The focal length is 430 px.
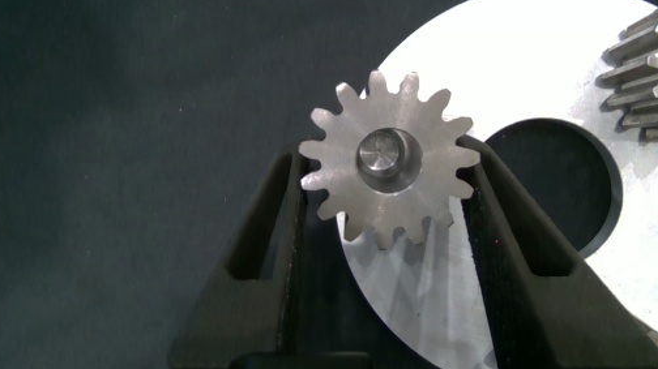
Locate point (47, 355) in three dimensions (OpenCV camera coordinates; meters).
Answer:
(-0.118, 0.072, 0.183)

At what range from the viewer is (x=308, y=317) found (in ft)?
0.53

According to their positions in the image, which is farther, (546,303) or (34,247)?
(34,247)

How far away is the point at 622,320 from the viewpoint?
6.8 cm

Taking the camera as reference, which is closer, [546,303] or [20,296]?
[546,303]

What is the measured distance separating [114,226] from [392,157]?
0.12m

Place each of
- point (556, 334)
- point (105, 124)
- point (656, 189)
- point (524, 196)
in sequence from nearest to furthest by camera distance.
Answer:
point (556, 334)
point (524, 196)
point (656, 189)
point (105, 124)

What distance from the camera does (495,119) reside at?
5.32 inches

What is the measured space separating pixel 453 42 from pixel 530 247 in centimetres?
7.8

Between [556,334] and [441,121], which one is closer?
[556,334]

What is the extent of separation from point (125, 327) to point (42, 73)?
109 mm

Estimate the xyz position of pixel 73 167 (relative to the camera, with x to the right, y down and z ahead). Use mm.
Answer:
(-104, -7, 174)

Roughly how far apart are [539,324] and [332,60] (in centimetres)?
11.2

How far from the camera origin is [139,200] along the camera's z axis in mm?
170

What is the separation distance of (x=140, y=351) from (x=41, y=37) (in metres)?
0.13

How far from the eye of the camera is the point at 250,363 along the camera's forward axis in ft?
0.20

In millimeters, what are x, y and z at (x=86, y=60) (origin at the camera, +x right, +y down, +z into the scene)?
(-96, -50, 169)

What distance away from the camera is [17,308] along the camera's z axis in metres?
0.18

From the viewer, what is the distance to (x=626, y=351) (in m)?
0.06

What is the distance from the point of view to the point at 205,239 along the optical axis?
0.17m

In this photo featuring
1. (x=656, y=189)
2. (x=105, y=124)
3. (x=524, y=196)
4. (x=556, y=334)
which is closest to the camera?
(x=556, y=334)

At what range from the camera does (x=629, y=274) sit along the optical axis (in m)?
0.13

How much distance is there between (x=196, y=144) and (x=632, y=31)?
0.488 ft
